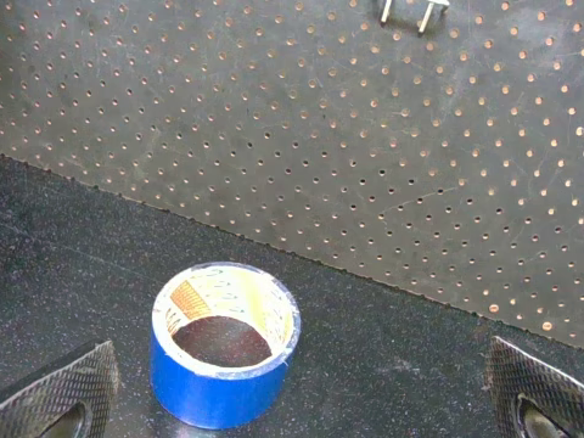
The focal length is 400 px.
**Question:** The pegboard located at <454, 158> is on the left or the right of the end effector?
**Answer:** right

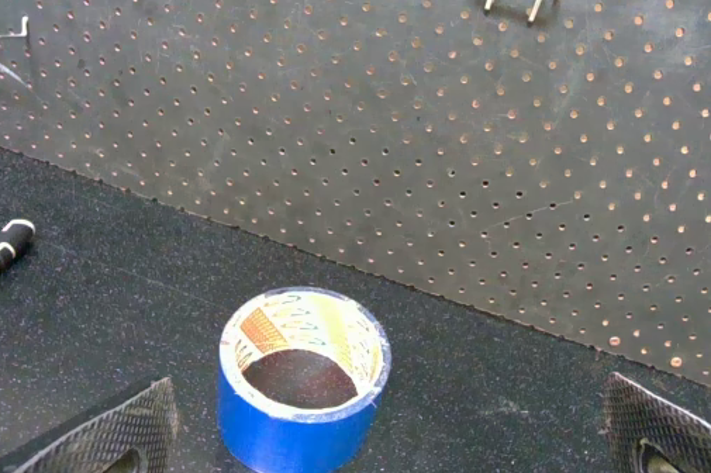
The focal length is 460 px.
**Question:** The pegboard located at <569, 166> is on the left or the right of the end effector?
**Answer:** right

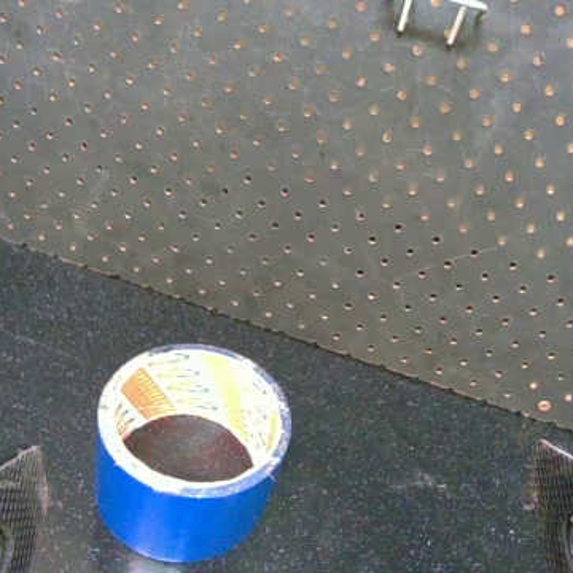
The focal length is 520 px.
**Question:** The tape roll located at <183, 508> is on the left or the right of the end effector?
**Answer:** left

